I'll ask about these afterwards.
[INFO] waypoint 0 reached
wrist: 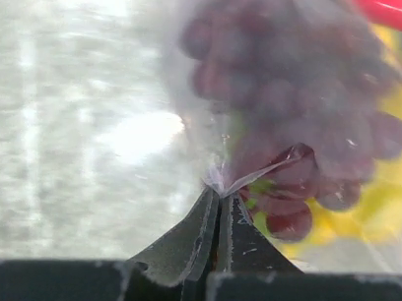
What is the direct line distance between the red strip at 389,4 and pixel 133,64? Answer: Around 17.3 centimeters.
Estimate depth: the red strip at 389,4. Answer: I'd estimate 24.2 centimeters.
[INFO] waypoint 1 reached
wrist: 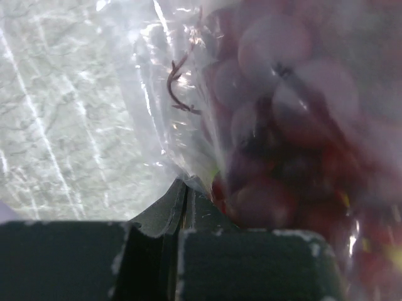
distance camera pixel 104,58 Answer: It's about 13.6 centimeters away.
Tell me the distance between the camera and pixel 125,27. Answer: Roughly 12.5 centimeters.
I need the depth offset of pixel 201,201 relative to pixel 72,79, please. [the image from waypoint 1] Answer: Roughly -4.5 centimeters.
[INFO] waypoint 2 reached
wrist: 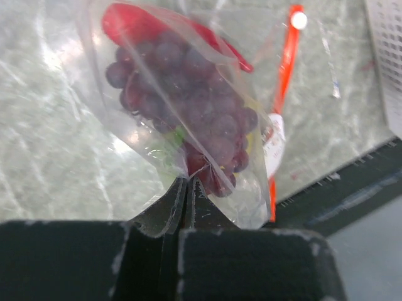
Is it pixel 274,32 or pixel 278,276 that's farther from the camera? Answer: The more distant is pixel 274,32.
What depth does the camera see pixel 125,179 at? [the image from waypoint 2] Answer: 31.1 centimeters or so.
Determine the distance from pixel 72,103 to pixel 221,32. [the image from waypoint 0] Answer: Around 11.0 centimeters.
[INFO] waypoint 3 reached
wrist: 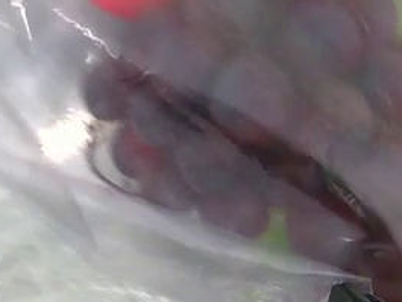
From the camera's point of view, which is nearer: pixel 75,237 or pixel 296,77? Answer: That's pixel 296,77.
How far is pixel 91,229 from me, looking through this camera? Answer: Somewhere near 24.3 centimeters.
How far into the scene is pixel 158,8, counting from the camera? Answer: Approximately 19.2 centimeters.
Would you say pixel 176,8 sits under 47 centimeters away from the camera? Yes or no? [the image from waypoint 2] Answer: yes
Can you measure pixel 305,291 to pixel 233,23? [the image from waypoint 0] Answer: My estimate is 23.1 centimeters.
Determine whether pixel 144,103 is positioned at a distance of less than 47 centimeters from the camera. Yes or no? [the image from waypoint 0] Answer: yes
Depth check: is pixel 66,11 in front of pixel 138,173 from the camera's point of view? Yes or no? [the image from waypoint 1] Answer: yes
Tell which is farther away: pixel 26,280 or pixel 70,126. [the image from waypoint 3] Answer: Pixel 26,280 is the farther one.
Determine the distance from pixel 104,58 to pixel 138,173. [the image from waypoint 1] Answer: It comes to 8.8 centimeters.
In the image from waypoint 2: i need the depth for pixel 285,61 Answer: Maybe 28.6 centimeters.
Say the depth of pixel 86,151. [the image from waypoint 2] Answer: Depth: 28.6 centimeters.
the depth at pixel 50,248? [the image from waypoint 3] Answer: The depth is 24.7 centimeters.
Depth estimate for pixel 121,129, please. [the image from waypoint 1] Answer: 16.6 centimeters from the camera.
